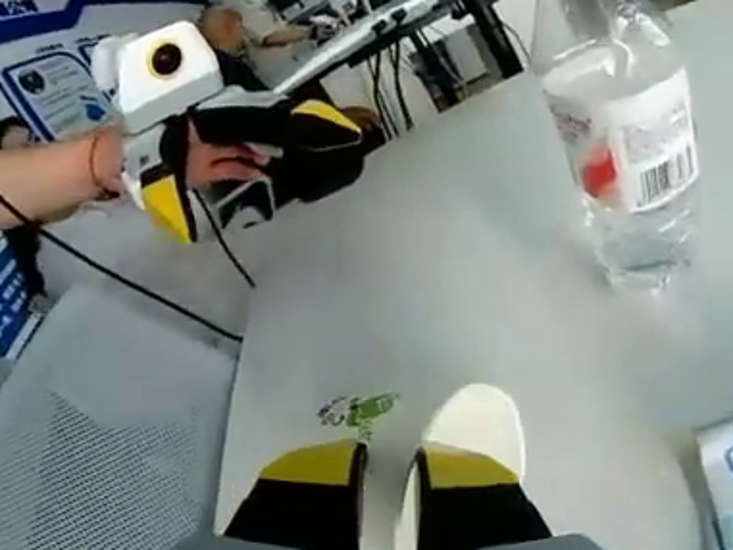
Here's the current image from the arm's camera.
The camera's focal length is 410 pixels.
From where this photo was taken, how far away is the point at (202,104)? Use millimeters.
257 millimeters.
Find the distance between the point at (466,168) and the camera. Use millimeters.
358 millimeters.
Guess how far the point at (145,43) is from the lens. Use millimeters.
207 millimeters.
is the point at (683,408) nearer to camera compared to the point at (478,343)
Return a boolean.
True
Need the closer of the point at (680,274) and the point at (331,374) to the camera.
The point at (680,274).
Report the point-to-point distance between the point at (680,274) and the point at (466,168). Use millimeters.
229 millimeters.
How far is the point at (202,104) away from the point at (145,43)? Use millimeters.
65 millimeters.
